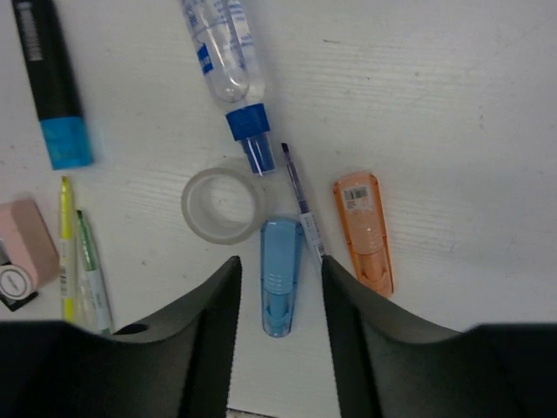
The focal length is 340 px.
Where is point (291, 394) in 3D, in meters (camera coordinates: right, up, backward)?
(0.004, -0.137, -0.260)

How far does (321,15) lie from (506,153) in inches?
5.27

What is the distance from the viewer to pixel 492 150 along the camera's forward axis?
199mm

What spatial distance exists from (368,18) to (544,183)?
140mm

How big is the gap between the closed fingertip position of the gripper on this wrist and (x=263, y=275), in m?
0.080

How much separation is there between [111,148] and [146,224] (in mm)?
56

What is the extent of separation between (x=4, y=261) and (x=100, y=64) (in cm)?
15.4

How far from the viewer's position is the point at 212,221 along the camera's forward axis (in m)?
0.232

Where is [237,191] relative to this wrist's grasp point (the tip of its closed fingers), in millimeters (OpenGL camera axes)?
(-30, 33, -76)

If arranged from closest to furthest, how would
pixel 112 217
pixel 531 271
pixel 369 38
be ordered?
1. pixel 369 38
2. pixel 531 271
3. pixel 112 217

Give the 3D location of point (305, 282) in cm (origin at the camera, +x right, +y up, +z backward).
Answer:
(1.4, -4.7, -23.5)

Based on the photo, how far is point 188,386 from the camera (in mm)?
66

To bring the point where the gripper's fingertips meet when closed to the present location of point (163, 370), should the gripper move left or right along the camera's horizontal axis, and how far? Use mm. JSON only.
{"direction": "left", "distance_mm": 18}

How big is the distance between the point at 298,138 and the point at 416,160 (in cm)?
7.3

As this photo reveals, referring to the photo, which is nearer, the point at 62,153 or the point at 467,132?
the point at 467,132

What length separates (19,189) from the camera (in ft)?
0.813

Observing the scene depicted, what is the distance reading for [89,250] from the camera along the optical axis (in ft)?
0.815

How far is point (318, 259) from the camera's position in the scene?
22.3 centimetres

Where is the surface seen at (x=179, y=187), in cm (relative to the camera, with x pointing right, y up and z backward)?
(-7.1, 1.8, -23.1)

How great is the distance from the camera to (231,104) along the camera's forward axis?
0.614ft

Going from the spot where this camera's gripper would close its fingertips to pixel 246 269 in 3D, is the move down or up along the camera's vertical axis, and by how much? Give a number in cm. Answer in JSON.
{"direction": "down", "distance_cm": 2.1}

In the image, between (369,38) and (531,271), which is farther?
(531,271)

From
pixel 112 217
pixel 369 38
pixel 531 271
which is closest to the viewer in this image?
pixel 369 38

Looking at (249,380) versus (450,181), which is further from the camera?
(249,380)

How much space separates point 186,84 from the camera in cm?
21.3

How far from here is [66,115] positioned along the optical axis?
21.4 cm

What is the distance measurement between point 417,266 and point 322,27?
15.7 centimetres
